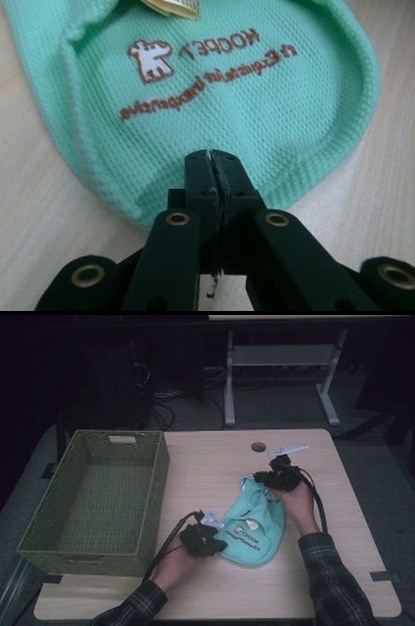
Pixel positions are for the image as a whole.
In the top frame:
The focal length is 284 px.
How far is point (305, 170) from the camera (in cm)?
10.1
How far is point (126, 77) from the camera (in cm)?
11.1
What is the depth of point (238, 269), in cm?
7.7
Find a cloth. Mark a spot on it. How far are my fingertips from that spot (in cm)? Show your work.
Where the fingertips would meet: pixel (208, 175), depth ≈ 11.4 cm
Cloth: pixel (215, 83), depth ≈ 11.0 cm
Forward = object depth - fingertip depth = 11.0 - 11.4 = -0.4 cm
Right of the fingertips ≈ 0.2 cm
Down from the fingertips ≈ -3.6 cm
Straight-line distance = √(forward² + right² + down²) = √((-0.4)² + 0.2² + (-3.6)²) = 3.6 cm
